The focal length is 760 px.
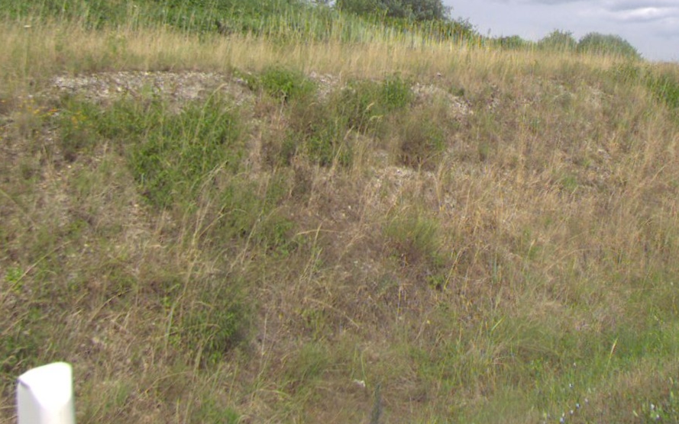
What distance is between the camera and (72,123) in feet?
20.9

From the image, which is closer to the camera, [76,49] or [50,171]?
[50,171]

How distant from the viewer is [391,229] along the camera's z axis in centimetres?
687

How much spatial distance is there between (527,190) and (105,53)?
496 cm

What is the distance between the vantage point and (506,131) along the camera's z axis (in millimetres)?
9945

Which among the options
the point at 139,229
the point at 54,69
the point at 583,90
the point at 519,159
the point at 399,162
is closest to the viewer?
the point at 139,229

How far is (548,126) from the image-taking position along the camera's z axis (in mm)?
10572

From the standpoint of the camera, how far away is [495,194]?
27.3 ft

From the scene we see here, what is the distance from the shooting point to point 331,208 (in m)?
7.07

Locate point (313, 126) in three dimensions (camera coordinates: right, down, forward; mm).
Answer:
(-257, -845, 7790)

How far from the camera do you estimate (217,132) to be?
22.5ft

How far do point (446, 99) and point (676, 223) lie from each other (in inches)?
129

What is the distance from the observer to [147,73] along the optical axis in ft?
25.9

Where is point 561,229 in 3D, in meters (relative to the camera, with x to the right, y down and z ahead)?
(2.47, 0.18, 8.33)

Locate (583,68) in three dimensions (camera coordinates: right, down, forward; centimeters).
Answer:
(481, -270, 1448)

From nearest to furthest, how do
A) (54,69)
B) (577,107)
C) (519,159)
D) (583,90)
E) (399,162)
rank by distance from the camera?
(54,69)
(399,162)
(519,159)
(577,107)
(583,90)

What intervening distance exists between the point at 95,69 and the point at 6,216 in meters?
2.58

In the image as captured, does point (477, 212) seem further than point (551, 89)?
No

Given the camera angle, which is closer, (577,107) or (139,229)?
(139,229)

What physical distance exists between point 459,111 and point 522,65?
3.59 meters

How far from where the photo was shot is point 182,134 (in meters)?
6.77

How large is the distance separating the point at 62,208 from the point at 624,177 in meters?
7.51

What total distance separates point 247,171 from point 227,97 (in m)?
0.82
